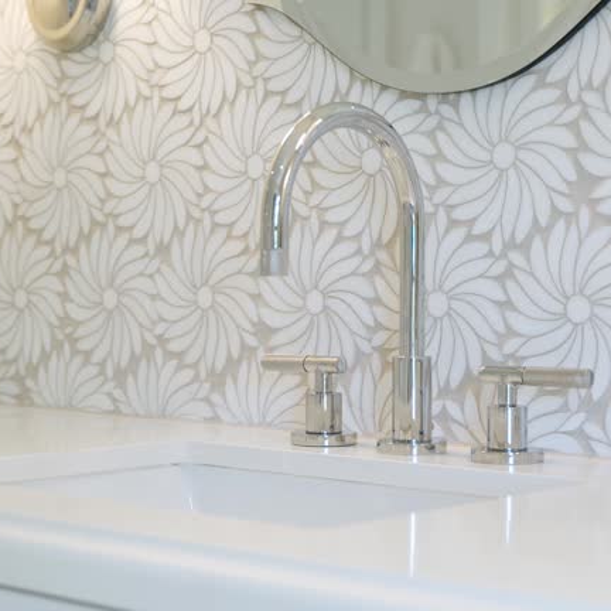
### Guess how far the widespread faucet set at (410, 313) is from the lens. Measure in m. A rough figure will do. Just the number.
1.30

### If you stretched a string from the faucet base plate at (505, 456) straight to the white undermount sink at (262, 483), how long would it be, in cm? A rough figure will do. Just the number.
19

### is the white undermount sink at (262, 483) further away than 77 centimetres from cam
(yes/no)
yes

